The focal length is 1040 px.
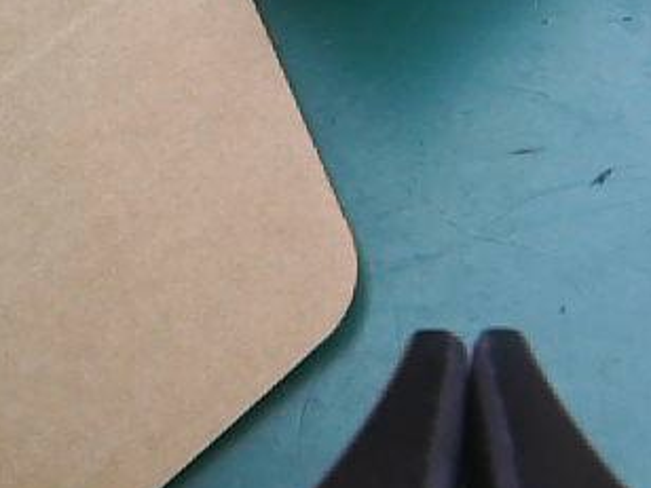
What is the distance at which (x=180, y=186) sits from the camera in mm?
243

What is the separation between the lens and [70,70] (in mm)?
255

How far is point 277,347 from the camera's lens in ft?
0.75

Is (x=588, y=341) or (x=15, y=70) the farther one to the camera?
(x=15, y=70)

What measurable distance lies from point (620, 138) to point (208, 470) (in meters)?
0.11

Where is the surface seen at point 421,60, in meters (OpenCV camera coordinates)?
(0.023, -0.044, 0.246)

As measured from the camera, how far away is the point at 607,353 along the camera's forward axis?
0.719 ft

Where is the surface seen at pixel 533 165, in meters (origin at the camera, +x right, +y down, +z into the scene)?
(0.047, -0.018, 0.234)

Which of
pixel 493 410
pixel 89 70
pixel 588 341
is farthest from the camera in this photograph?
pixel 89 70

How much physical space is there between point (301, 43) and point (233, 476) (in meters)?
0.10

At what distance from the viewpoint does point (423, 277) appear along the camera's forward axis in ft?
0.76

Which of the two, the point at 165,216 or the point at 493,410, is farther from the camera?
the point at 165,216

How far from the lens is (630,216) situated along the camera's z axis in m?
0.23

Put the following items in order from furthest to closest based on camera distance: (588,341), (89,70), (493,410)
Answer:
(89,70), (588,341), (493,410)

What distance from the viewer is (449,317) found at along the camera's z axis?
0.23 metres

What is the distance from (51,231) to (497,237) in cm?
9.9

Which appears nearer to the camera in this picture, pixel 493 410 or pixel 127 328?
pixel 493 410

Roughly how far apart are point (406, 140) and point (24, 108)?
0.09m

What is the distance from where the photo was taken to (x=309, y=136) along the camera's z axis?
0.795ft

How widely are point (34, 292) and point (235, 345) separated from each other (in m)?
0.05

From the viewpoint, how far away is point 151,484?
0.739ft

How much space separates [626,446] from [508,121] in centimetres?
7.6

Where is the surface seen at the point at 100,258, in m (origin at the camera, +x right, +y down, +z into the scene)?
(-0.049, 0.003, 0.241)
